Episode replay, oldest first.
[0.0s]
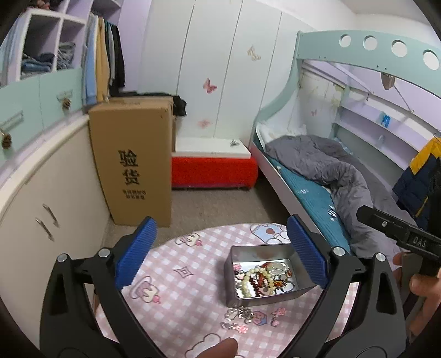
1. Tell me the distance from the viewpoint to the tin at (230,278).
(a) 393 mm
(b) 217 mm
(b)
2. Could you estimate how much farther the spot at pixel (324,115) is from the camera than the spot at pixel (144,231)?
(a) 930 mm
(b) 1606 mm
(b)
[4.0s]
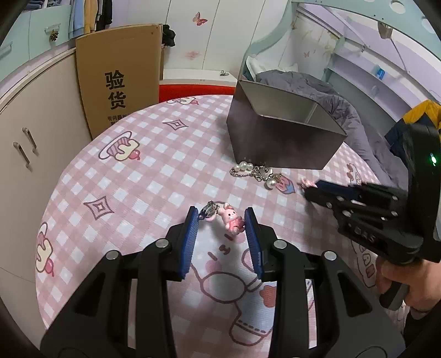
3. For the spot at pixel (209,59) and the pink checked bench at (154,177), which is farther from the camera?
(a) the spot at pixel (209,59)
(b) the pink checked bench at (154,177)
(a)
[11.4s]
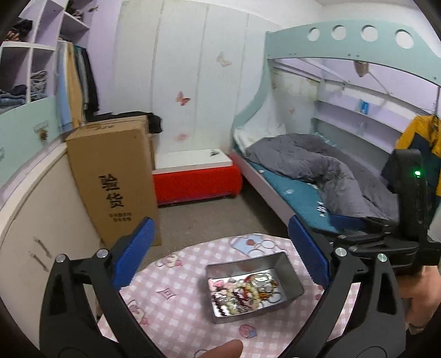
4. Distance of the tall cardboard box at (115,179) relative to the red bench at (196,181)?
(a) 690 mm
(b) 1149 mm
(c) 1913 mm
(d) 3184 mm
(a)
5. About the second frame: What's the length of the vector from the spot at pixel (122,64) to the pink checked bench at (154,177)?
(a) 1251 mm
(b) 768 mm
(b)
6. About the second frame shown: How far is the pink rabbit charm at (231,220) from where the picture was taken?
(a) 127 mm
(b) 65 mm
(a)
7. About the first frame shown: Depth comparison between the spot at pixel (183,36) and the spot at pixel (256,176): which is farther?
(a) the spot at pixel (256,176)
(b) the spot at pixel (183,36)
(a)
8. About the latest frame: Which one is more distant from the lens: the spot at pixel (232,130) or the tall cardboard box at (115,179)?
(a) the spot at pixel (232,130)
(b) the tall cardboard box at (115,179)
(a)
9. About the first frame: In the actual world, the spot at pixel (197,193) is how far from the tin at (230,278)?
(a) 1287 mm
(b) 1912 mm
(a)
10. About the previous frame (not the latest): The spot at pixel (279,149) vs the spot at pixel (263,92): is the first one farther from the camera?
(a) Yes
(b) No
(b)
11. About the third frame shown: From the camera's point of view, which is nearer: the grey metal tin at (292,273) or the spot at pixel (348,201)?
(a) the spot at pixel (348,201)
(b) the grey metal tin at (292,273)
(b)
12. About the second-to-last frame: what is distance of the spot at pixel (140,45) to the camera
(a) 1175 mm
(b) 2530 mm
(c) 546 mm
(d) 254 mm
(c)
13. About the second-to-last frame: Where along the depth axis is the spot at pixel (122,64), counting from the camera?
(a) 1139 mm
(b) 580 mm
(b)
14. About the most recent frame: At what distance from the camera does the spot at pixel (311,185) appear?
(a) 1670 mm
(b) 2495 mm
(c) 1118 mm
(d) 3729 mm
(c)
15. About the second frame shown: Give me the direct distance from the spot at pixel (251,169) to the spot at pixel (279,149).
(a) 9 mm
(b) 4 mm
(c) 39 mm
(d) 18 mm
(c)
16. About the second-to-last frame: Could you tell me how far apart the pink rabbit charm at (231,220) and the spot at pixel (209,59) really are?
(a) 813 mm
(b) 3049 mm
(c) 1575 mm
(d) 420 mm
(c)
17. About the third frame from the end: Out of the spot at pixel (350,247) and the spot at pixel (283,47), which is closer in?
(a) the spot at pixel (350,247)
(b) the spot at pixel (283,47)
(a)
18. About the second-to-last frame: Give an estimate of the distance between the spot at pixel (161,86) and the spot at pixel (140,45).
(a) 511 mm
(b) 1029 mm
(a)
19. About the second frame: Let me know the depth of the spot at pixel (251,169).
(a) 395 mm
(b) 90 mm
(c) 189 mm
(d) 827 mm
(c)
